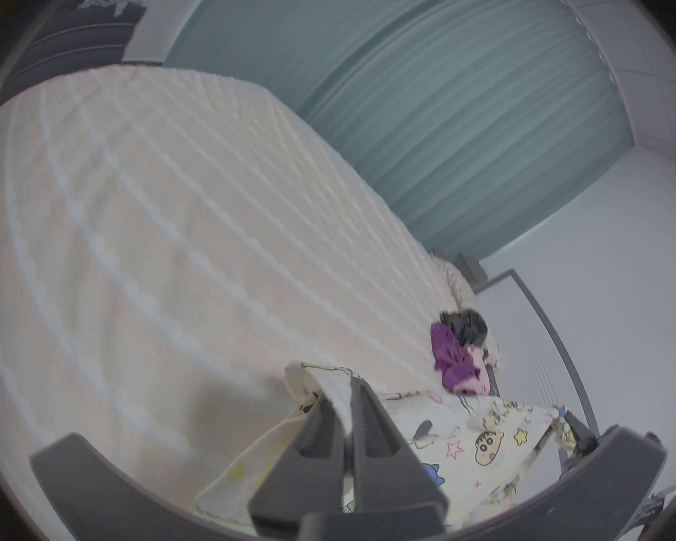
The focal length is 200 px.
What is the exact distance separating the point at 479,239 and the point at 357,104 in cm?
140.4

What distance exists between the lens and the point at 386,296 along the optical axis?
1.503 feet

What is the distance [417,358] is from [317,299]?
288mm

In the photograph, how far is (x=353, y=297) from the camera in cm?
36.5

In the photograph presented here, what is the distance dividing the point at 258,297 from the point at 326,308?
0.351ft

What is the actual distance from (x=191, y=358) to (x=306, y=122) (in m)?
1.471

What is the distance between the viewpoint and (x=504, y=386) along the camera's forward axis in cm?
75.1

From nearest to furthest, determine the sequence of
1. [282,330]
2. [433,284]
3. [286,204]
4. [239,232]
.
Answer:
[282,330], [239,232], [286,204], [433,284]

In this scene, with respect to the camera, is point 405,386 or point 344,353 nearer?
point 344,353

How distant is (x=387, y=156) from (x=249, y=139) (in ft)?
3.434

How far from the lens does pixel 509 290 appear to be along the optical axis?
3.575 feet

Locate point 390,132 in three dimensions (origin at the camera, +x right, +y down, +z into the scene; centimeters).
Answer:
(32.9, -89.6, 109.9)

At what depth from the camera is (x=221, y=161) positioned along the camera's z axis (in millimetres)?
305

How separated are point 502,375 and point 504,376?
0.017 metres

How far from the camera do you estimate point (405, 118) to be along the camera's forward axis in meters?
1.029

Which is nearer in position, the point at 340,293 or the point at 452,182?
the point at 340,293

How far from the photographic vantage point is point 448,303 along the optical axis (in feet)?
2.824

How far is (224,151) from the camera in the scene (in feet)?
1.063

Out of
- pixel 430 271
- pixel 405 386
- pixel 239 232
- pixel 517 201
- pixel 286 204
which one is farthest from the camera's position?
pixel 517 201

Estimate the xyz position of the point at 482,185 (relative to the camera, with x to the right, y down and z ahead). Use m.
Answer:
(1.024, -0.619, 1.145)

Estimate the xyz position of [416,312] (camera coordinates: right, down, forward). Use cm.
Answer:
(22.9, 12.3, 54.4)

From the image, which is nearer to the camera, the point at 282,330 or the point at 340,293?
the point at 282,330

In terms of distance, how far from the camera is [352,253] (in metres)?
0.458
